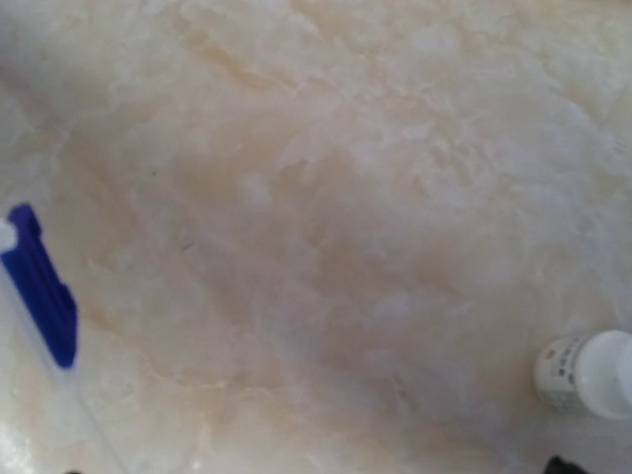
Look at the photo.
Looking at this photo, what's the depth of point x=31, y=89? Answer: 22.4 cm
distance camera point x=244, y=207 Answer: 21.6 cm
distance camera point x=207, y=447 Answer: 19.0 cm
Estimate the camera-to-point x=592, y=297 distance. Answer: 21.6 cm
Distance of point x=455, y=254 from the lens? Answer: 21.7 cm
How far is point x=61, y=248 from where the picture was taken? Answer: 20.6 cm
